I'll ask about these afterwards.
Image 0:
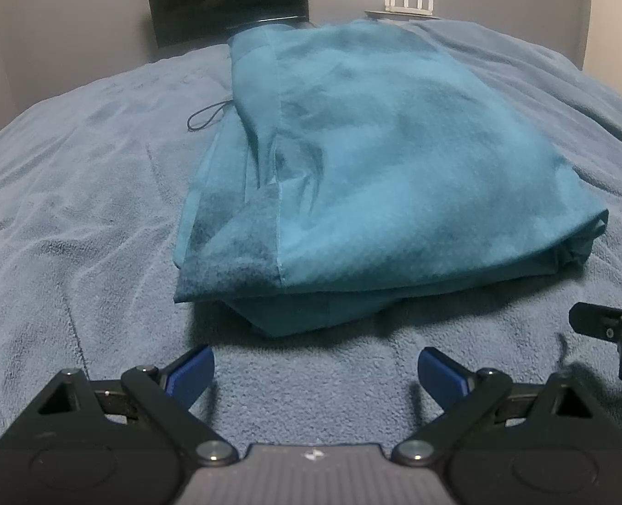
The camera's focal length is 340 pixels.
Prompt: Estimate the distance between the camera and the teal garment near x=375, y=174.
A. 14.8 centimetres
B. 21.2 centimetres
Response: B. 21.2 centimetres

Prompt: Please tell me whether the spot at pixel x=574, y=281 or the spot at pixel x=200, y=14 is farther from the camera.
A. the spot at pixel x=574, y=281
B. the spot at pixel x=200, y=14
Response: B. the spot at pixel x=200, y=14

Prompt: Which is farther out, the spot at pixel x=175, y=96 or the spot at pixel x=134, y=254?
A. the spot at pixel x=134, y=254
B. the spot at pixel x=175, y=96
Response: B. the spot at pixel x=175, y=96

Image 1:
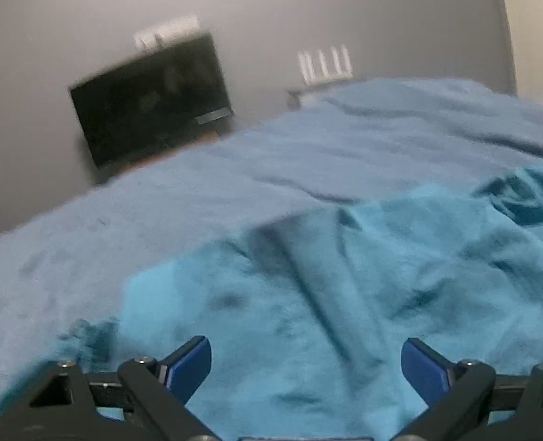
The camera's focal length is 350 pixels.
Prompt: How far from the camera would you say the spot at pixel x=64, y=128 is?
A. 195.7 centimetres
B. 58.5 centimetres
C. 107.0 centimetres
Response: A. 195.7 centimetres

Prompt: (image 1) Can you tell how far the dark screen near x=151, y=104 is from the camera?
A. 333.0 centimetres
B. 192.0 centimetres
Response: B. 192.0 centimetres

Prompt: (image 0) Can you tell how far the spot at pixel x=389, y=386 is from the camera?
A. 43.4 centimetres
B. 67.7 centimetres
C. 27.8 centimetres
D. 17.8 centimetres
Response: D. 17.8 centimetres

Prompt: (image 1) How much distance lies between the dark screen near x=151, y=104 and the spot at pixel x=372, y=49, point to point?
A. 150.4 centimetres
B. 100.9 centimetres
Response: A. 150.4 centimetres

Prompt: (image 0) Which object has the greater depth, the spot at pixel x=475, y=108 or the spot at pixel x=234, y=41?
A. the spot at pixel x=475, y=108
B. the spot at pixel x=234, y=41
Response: B. the spot at pixel x=234, y=41

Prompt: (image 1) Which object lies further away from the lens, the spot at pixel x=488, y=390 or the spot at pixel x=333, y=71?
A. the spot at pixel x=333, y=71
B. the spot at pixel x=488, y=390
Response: A. the spot at pixel x=333, y=71

